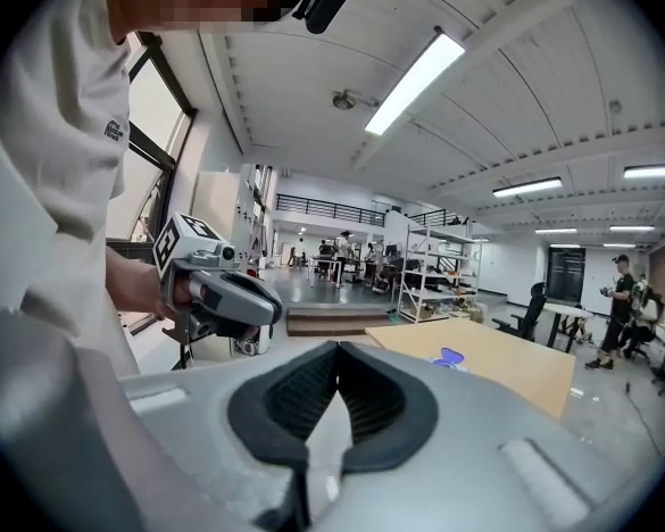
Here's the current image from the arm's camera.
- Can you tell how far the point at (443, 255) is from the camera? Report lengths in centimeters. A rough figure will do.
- 313cm from the camera.
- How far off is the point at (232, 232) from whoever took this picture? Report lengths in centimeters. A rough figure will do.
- I'd say 151cm.
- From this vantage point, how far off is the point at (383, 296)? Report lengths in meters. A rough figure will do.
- 4.32m from the camera.
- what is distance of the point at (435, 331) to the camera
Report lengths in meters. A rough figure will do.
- About 1.05m.
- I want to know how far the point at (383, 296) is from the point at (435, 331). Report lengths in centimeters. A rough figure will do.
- ~334cm
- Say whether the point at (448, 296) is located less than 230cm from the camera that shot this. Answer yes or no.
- No
